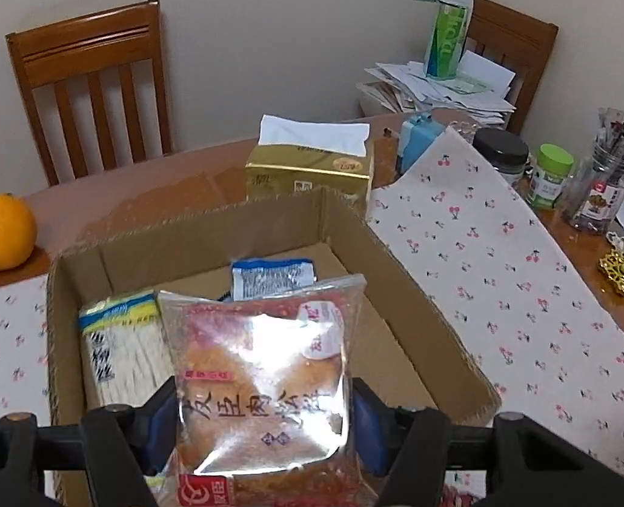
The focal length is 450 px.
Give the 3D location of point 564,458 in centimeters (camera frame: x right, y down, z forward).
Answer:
(5.4, 4.1, 7.6)

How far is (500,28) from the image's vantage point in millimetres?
1212

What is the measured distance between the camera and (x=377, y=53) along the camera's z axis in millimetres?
1357

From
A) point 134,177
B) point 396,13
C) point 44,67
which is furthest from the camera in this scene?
point 396,13

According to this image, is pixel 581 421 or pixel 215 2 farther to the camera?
pixel 215 2

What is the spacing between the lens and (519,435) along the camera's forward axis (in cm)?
8.8

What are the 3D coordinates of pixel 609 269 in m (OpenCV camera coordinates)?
(0.349, 0.013, 0.444)

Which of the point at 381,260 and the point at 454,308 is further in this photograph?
the point at 454,308

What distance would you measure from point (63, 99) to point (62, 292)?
866mm

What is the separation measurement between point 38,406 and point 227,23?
3.601 ft

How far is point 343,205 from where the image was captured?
390 mm

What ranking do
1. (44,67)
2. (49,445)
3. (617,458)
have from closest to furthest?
1. (49,445)
2. (617,458)
3. (44,67)

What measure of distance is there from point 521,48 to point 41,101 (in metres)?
1.347

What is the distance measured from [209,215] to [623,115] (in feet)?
1.645

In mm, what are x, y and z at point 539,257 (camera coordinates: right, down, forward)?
(250, 1, 450)

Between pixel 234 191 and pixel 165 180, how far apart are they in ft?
0.311

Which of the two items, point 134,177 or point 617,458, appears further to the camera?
point 134,177

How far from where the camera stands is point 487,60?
1.265 meters

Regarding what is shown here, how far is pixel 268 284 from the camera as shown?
0.374 metres

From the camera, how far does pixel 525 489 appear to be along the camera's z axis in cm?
6.3

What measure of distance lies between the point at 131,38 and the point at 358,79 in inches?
28.81

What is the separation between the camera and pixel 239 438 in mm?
122

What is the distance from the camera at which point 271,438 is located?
0.404ft
